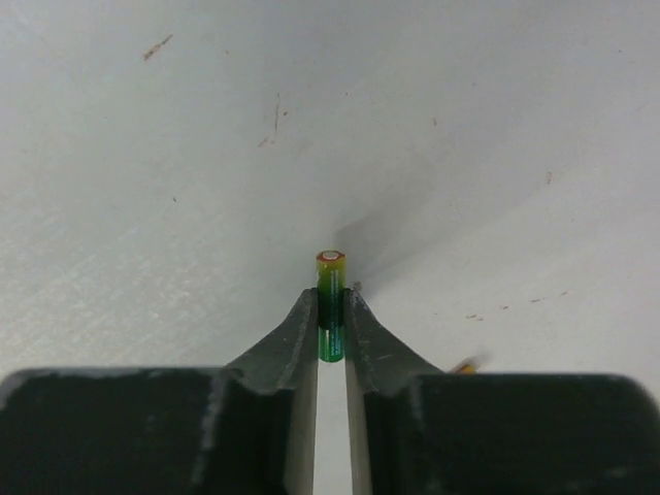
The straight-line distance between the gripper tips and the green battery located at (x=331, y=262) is 1.5 cm.
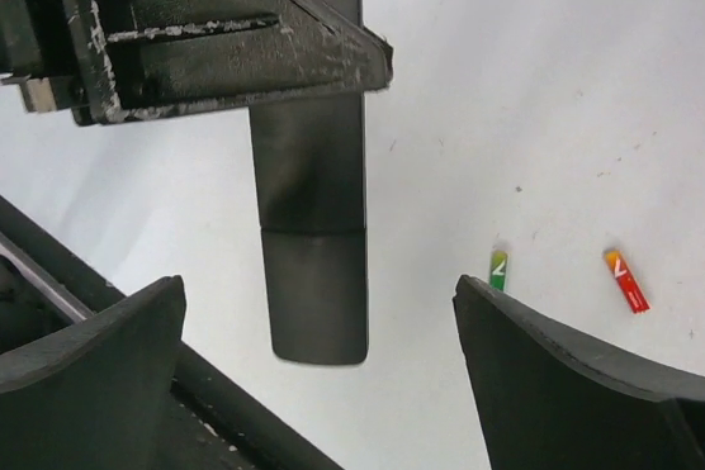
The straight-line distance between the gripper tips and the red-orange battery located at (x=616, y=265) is 27.0 cm.
